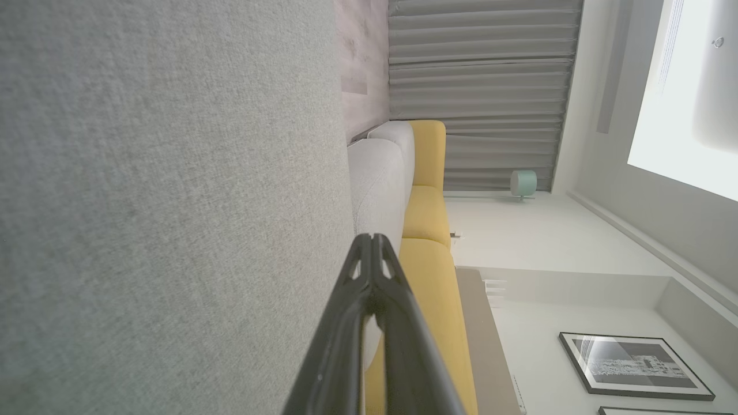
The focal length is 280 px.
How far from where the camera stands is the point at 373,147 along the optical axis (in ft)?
4.193

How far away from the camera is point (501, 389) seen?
3.785ft

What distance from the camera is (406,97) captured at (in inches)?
132.00

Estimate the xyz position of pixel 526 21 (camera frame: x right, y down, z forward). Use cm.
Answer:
(166.0, -210.8, 289.4)

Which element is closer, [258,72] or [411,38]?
[258,72]

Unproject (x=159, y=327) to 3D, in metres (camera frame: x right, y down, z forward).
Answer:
(-0.090, 0.046, 0.119)

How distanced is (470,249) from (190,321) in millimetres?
2294

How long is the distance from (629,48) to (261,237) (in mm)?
3824

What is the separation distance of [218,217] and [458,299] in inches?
51.12

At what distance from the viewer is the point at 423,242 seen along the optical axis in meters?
1.746

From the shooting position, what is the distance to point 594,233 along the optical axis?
95.01 inches

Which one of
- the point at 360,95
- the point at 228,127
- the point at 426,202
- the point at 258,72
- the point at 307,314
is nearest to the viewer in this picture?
the point at 228,127

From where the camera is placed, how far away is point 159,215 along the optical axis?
11.7 cm

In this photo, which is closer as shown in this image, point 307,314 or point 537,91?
point 307,314

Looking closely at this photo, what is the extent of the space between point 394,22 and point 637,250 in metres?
3.188

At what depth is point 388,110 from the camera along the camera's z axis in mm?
3395

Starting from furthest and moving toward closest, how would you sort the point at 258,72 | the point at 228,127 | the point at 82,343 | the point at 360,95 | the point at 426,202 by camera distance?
the point at 426,202 > the point at 360,95 > the point at 258,72 > the point at 228,127 > the point at 82,343

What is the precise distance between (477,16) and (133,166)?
3.786 metres

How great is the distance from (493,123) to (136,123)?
3.738 metres

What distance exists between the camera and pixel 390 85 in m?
3.336

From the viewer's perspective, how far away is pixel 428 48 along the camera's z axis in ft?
10.299

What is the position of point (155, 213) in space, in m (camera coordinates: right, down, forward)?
(-0.089, -0.003, 0.115)

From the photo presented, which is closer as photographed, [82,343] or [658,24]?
[82,343]
